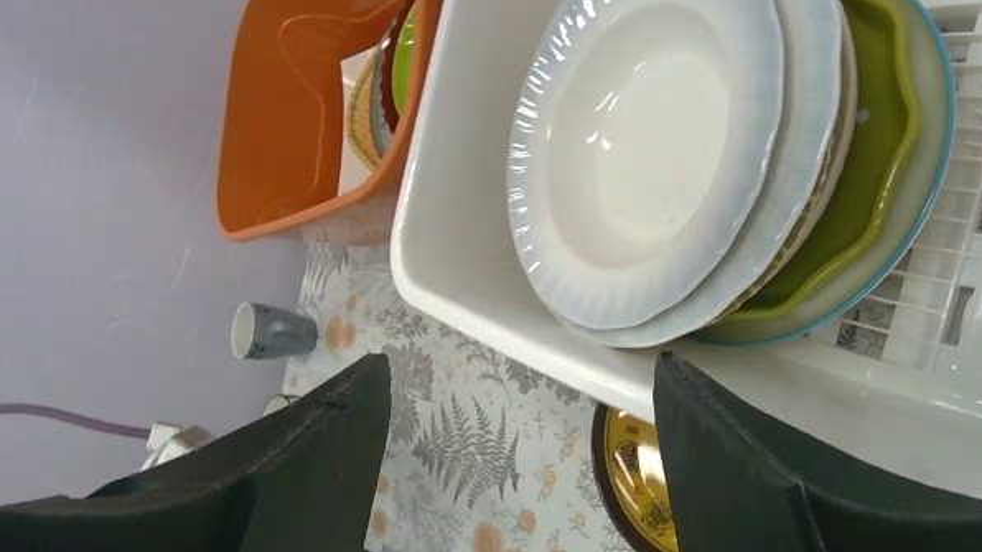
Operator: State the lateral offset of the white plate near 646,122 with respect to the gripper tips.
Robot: right: 6.1cm
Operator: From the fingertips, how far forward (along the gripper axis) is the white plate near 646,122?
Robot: 19.2cm
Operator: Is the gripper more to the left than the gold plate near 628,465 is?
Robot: yes
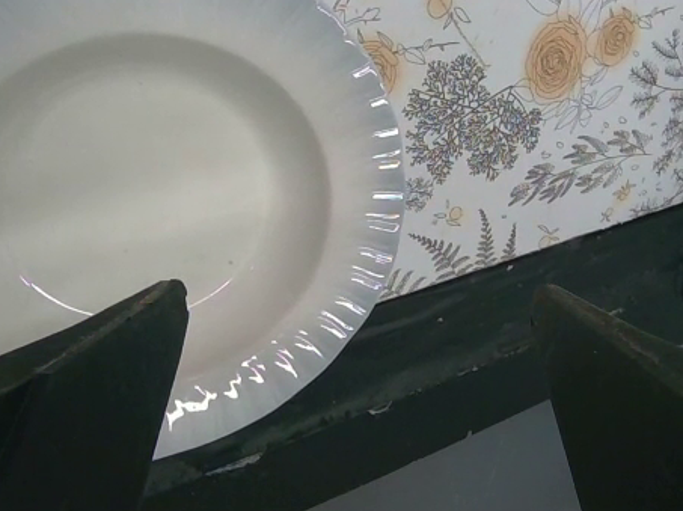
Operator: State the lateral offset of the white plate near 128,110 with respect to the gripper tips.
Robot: left: 8.1cm
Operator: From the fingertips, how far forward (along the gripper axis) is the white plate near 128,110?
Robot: 8.1cm
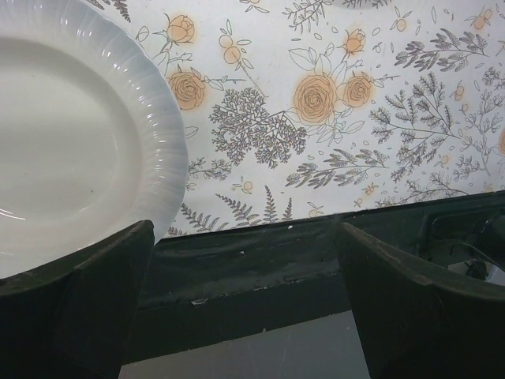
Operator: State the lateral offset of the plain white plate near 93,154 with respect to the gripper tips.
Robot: left: 10.3cm
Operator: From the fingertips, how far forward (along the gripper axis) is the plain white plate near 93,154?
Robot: 7.1cm
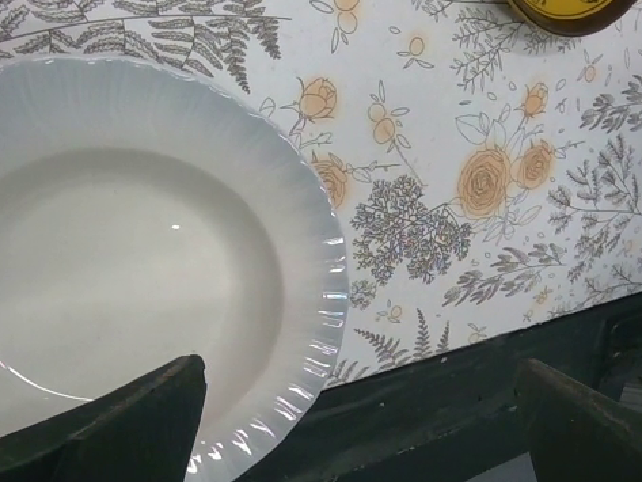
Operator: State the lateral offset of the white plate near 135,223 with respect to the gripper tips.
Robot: left: 9.3cm
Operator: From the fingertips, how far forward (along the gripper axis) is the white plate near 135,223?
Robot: 8.2cm
